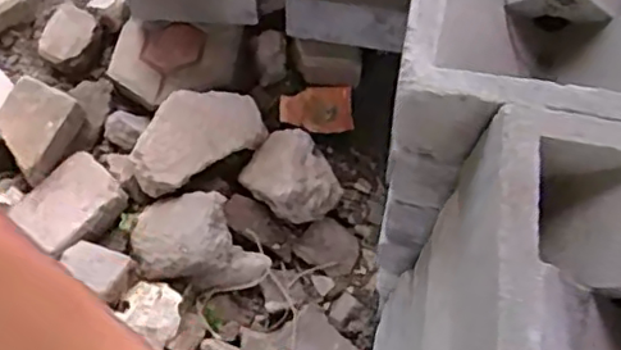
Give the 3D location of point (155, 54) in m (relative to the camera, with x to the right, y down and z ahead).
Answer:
(-0.242, -0.188, 1.148)

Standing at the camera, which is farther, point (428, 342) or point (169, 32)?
point (169, 32)

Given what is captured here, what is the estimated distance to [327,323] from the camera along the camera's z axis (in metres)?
1.02

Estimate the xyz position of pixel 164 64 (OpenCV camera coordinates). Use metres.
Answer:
(-0.227, -0.171, 1.142)

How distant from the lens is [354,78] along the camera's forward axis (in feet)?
3.87

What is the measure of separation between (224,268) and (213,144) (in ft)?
0.58

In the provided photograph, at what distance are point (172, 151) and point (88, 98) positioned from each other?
0.706 feet

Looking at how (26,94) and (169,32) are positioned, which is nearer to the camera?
(26,94)

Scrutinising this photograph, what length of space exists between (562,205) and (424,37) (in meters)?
0.14

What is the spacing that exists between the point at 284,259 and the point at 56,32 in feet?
1.71

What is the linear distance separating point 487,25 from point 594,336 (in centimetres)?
22.9

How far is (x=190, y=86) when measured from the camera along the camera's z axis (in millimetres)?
1118

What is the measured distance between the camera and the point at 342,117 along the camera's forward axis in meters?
1.17

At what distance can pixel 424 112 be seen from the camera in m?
0.50

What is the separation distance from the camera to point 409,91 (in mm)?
485

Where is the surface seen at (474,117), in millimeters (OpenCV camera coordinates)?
(108, -38, 488)

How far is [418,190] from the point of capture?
2.054 feet

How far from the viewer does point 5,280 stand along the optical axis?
11.51 inches

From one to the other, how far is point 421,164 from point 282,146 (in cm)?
51.0

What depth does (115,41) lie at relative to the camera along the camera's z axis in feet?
3.89

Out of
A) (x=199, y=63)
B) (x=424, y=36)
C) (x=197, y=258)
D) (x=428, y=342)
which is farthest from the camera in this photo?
(x=199, y=63)

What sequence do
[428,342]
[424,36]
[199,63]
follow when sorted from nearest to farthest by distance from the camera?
1. [424,36]
2. [428,342]
3. [199,63]

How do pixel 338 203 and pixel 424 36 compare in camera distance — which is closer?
pixel 424 36
